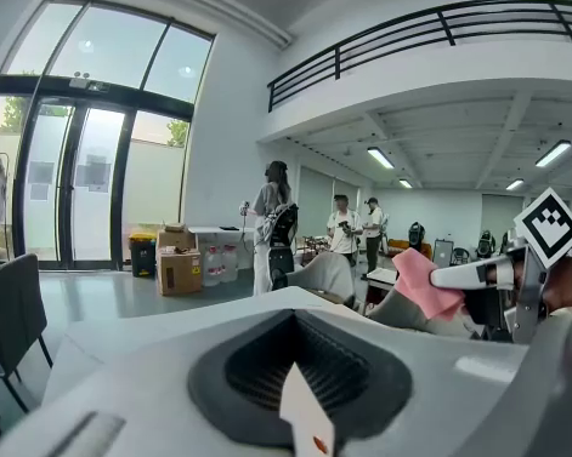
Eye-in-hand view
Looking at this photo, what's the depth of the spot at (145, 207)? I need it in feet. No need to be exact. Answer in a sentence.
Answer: In this image, the depth of the spot at (145, 207) is roughly 7ft.
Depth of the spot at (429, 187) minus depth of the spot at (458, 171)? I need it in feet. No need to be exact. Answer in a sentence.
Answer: Taking the spot at (458, 171) as the reference, the spot at (429, 187) is farther away by 4ft.
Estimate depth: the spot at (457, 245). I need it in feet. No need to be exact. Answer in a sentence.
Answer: The z-distance from the camera to the spot at (457, 245) is 13ft.
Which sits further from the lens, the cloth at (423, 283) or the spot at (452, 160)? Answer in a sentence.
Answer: Of the spot at (452, 160) and the cloth at (423, 283), the camera is farther from the spot at (452, 160).
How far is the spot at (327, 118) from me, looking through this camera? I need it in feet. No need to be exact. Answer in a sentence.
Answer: The range from the camera to the spot at (327, 118) is 7ft.
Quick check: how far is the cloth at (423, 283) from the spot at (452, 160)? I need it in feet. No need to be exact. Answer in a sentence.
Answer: The distance of the cloth at (423, 283) from the spot at (452, 160) is about 15ft.
